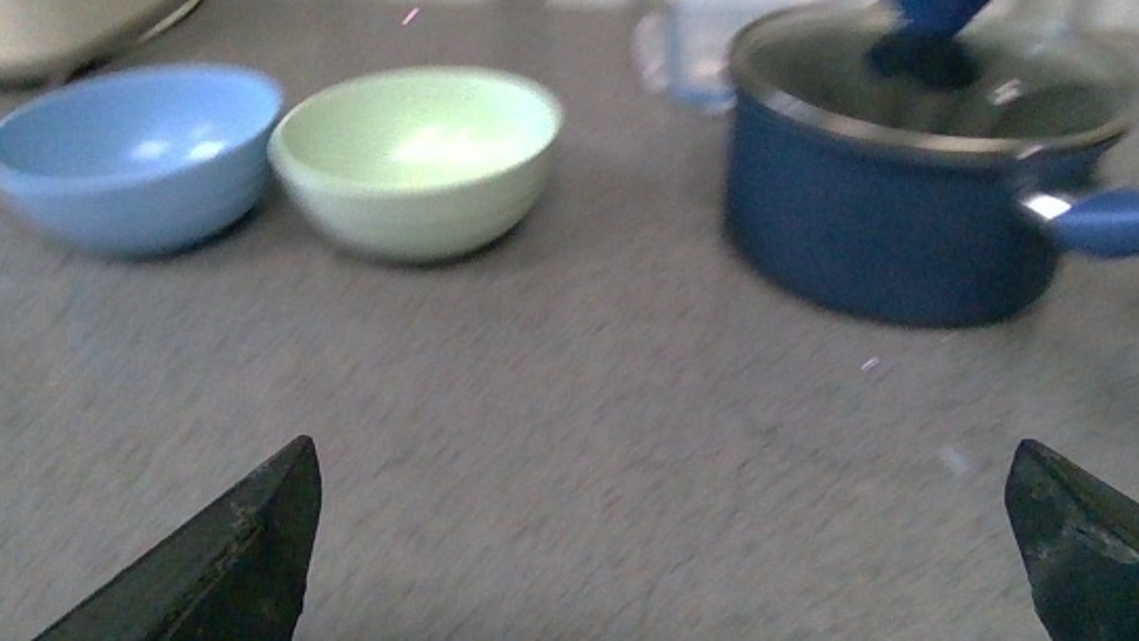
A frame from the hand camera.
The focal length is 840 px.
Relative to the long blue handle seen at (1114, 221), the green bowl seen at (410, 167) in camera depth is farther.
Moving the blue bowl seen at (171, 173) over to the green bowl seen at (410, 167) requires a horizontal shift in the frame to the right.
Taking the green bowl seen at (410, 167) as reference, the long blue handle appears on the right side in the photo.
